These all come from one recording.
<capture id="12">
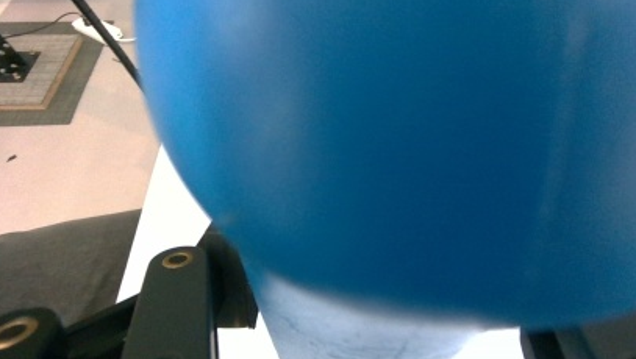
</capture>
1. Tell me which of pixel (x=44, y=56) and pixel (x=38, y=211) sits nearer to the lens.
Pixel (x=38, y=211)
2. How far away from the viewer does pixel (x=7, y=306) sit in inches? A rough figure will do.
14 inches
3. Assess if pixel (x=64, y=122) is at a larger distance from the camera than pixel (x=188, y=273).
Yes
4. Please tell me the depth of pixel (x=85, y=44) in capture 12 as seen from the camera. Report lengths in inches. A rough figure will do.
57 inches
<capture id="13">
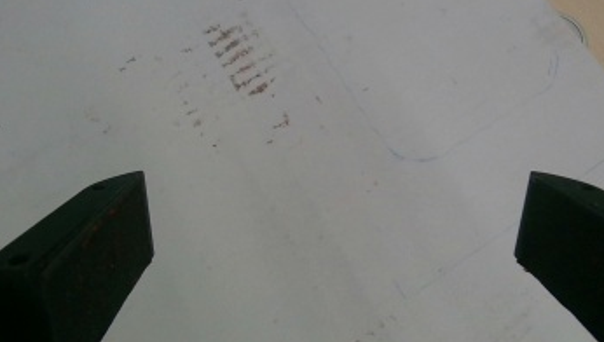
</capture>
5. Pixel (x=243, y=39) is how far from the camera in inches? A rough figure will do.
12 inches
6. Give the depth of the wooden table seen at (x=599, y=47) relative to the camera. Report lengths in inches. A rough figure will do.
14 inches
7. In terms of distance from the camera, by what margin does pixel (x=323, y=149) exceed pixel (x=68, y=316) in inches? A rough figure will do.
9 inches
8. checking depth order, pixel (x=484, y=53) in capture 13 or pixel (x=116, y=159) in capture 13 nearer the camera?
Pixel (x=116, y=159) in capture 13
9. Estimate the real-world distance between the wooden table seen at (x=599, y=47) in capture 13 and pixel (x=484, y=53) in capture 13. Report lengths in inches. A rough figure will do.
5 inches
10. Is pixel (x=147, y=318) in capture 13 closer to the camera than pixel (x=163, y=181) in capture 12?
Yes
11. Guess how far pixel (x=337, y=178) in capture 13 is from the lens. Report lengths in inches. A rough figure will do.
11 inches
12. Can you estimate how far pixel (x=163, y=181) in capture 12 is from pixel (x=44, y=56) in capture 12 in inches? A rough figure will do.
59 inches
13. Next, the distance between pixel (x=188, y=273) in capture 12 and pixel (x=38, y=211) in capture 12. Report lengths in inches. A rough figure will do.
49 inches
